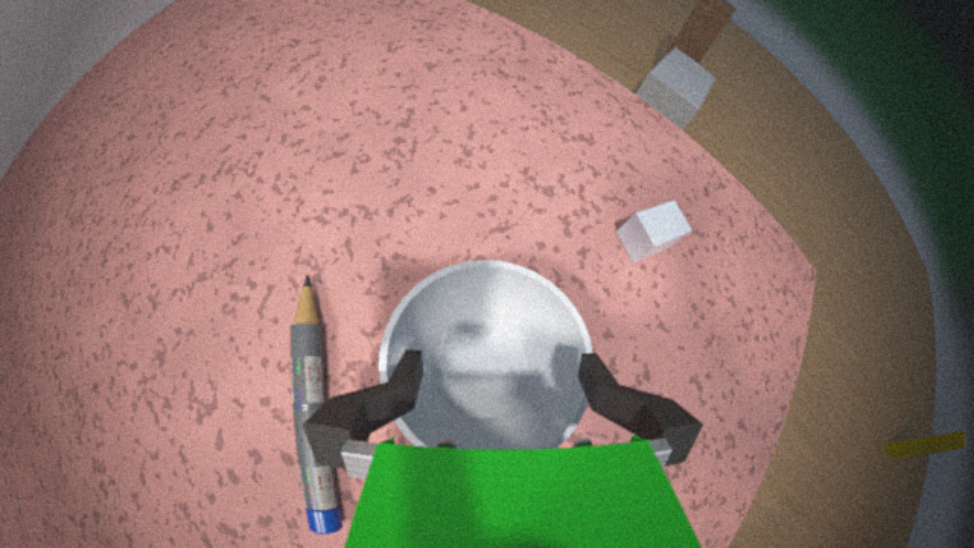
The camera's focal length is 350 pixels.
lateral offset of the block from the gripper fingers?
Right: 9.2 cm.
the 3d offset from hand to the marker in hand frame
Left: 9.1 cm, down: 2.5 cm and back: 0.4 cm.
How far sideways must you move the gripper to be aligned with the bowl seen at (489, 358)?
Left: 0.5 cm.
